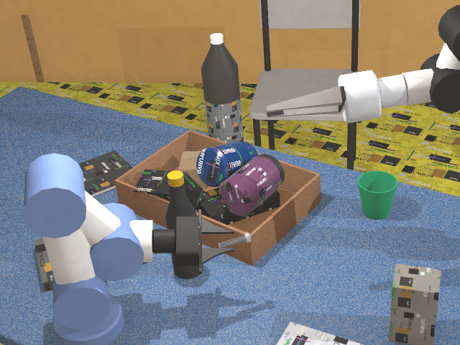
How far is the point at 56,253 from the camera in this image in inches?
48.52

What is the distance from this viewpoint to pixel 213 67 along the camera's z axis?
1.704 metres

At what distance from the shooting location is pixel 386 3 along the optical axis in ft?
12.447

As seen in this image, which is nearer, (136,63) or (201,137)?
(201,137)

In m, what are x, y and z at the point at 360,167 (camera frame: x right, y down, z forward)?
(0.602, -0.025, 3.395)

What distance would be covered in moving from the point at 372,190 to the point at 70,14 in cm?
295.4

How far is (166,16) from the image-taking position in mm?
4047

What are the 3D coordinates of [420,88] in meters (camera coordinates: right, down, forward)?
(0.314, -0.139, 1.217)

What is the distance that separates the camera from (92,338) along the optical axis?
1309 millimetres

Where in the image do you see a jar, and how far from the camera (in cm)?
(251, 185), 152.6 cm

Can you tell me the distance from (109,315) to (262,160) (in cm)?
47.0

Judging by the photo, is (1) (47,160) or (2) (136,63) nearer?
(1) (47,160)

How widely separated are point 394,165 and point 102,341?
2310mm

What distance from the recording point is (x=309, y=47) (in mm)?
4002

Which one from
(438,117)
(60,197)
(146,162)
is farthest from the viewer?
(438,117)

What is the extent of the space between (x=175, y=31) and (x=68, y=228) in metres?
3.031

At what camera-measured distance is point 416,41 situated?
3.880m

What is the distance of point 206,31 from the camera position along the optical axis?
405.6 cm
